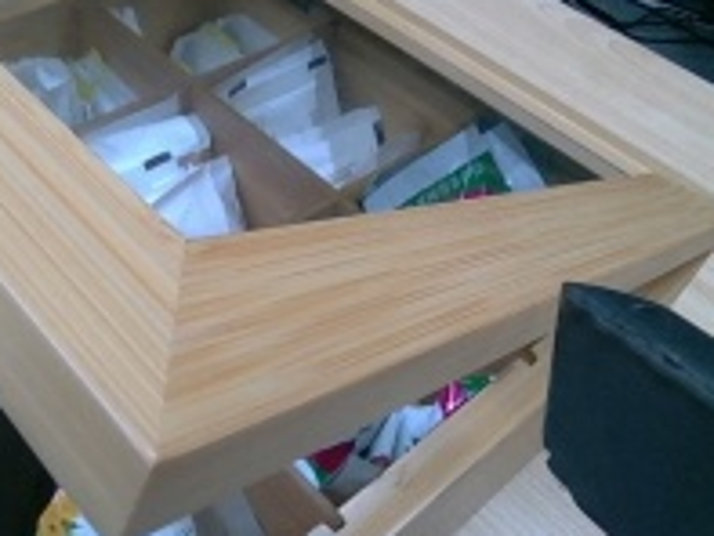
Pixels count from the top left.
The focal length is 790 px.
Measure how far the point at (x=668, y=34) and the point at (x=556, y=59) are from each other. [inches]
It's about 62 inches.
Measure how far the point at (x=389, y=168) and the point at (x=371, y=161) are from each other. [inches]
It's about 2 inches.
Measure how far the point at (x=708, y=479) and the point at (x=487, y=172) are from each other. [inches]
It's about 8 inches.
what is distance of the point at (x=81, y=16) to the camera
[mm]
Looks like 286 millimetres.
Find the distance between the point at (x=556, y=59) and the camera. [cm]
45 centimetres.
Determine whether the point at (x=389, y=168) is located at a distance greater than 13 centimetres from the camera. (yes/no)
Yes.
